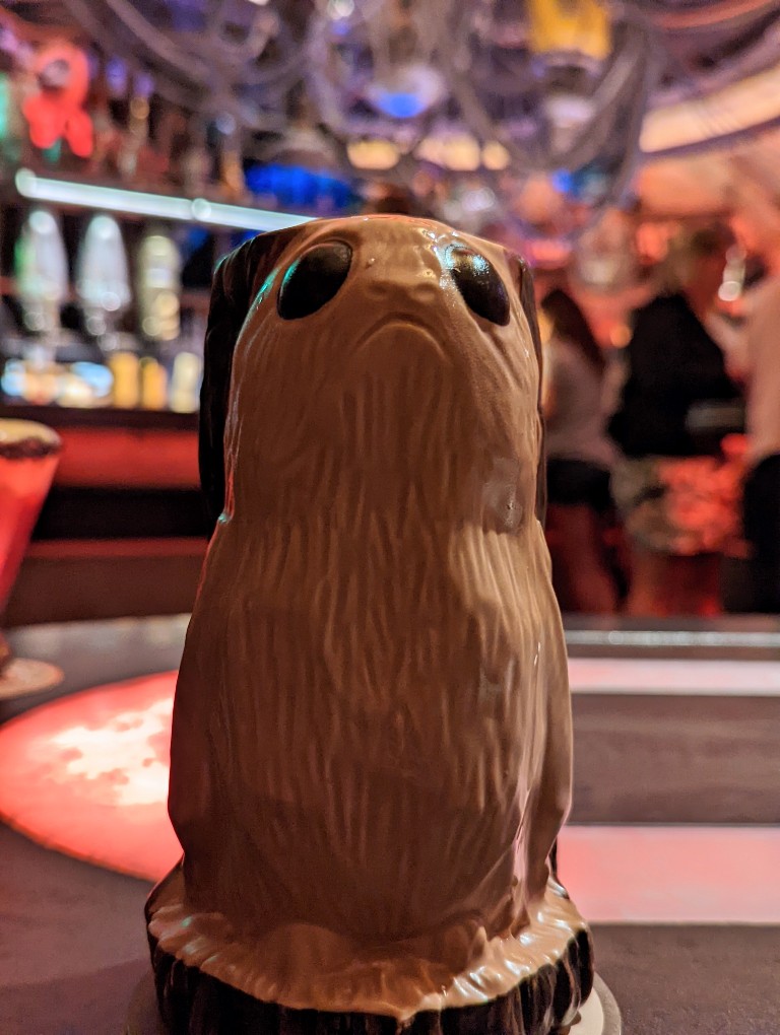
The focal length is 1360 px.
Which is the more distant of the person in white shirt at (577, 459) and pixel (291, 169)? My answer is pixel (291, 169).
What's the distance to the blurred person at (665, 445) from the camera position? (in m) The camera is 3.97 m from the blurred person at (665, 445).
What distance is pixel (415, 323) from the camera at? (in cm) 179 cm.
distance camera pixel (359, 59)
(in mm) Roughly 4051 mm from the viewpoint.
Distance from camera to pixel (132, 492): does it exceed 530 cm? No.
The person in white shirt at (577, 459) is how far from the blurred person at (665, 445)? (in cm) 27 cm
